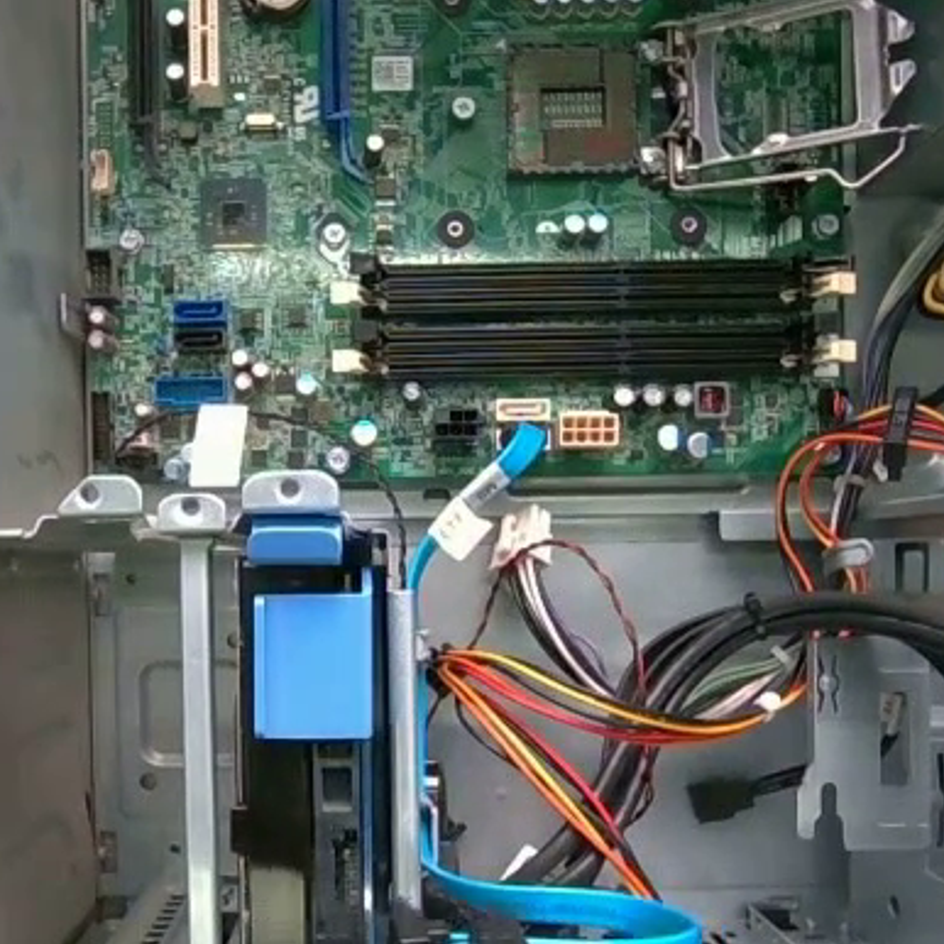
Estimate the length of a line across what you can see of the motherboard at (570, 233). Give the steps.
True size ≈ 24.6 cm
Edges: (86, 233), (844, 233)
Size in pixels = 844 − 86 = 758 px
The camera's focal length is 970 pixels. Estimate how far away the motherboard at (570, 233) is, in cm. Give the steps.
Distance = focal length × true size / size in pixels = 970 × 24.6 / 758 = 31.5 cm
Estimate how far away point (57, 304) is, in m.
0.29
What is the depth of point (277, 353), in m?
0.32
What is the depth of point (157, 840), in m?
0.33
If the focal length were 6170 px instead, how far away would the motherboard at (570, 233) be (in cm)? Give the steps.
Distance = focal length × true size / size in pixels = 6170 × 24.6 / 758 = 200.2 cm
